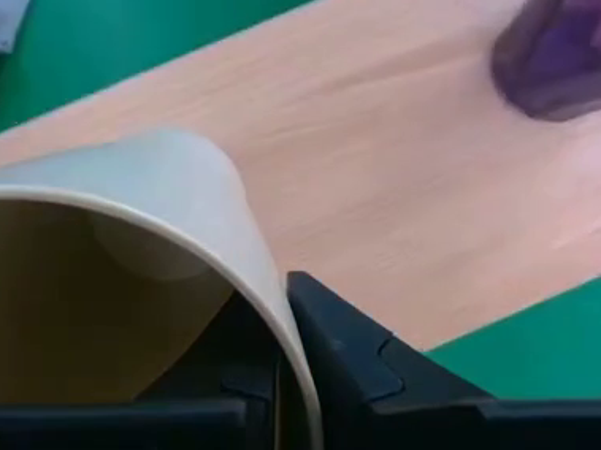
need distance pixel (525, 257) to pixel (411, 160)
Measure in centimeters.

7.7 centimeters

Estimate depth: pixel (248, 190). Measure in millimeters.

275 millimeters

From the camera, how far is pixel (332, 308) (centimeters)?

8.9 centimeters

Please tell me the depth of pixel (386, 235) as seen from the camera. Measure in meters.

0.278 meters

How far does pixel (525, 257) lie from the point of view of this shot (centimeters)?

28.2 centimeters

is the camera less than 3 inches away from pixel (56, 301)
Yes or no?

no

